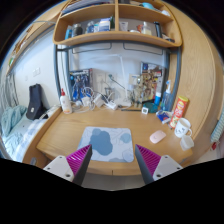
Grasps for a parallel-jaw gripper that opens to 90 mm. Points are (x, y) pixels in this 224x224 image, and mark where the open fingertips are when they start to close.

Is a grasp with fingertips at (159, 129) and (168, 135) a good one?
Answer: No

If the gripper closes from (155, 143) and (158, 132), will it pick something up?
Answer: No

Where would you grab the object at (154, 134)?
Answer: [[152, 133], [163, 141]]

